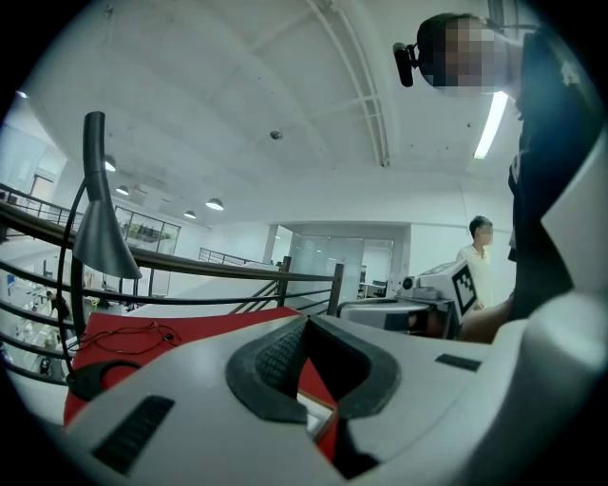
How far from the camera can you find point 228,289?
7.087 feet

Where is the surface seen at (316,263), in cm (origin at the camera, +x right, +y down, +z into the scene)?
(32.8, 67.2, 465.1)

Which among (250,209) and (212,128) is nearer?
(212,128)

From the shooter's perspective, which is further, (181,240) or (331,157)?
(181,240)

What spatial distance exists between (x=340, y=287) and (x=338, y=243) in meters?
2.11

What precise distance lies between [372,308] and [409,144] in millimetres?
3083

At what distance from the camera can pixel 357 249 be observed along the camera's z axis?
4.22 metres

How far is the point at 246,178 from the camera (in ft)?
13.02

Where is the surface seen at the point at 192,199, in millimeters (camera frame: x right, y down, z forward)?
(-4494, -1705, 4603)

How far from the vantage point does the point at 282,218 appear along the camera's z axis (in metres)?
3.40

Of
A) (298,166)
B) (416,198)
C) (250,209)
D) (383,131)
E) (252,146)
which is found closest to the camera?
(383,131)

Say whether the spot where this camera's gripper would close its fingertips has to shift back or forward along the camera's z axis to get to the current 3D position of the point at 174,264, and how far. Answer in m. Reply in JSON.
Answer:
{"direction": "forward", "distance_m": 0.441}

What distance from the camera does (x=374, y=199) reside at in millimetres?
2481

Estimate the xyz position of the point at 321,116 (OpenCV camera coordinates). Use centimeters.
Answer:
(25.3, -219.5, 197.8)

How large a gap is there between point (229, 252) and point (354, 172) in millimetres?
4397

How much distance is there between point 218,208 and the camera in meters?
3.38

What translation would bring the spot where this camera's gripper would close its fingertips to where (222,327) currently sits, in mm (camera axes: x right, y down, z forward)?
(-398, 341, 439)

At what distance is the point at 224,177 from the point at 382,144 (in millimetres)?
4257

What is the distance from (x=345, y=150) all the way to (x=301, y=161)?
1.08 metres

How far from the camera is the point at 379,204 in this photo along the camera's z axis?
242.0 centimetres

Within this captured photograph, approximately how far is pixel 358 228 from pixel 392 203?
1.79m

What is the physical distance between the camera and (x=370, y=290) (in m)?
5.01

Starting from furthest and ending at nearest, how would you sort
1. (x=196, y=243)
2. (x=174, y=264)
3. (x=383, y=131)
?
(x=196, y=243) → (x=383, y=131) → (x=174, y=264)

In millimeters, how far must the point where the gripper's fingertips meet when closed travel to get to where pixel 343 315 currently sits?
58

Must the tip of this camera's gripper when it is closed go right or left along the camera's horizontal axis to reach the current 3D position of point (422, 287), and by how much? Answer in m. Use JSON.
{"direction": "right", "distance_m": 0.150}

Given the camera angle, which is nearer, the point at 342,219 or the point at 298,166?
the point at 342,219

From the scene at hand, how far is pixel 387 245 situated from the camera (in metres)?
4.16
